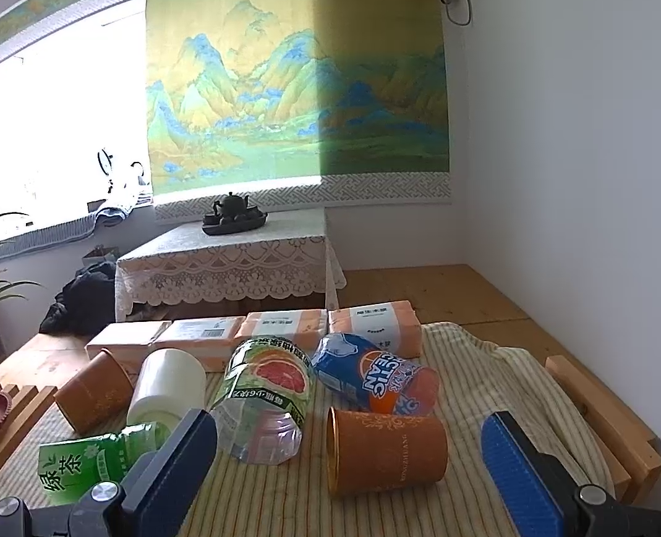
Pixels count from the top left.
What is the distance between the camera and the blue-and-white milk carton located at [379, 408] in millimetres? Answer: Not visible.
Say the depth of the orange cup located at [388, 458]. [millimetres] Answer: 242 mm.
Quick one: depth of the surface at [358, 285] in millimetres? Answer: 1695 mm.
